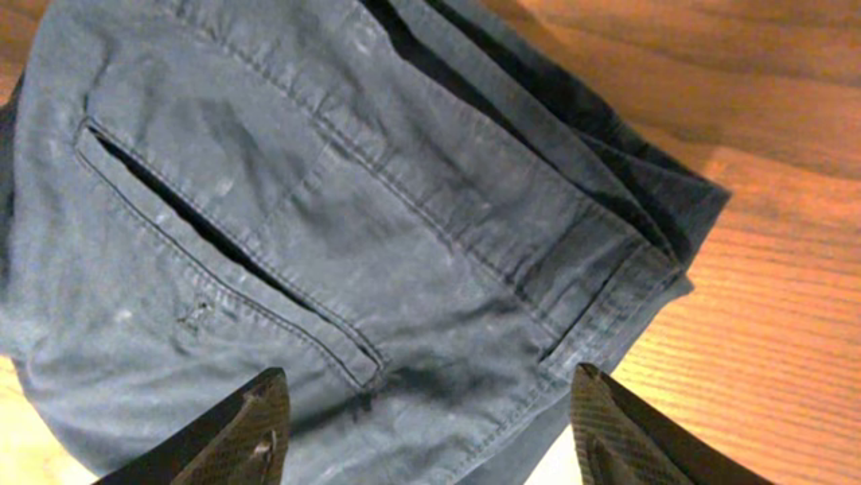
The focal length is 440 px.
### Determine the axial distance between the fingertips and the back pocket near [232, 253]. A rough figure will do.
roughly 11 cm

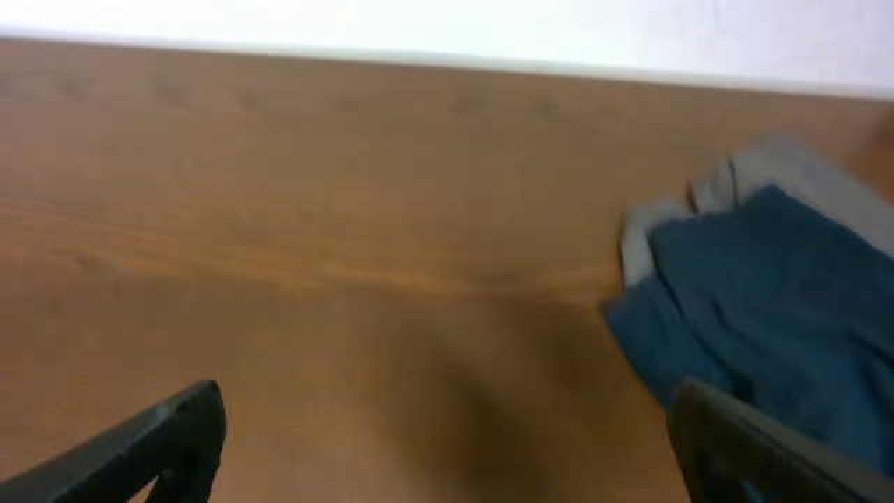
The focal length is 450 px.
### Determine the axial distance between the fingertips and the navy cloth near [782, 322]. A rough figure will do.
roughly 19 cm

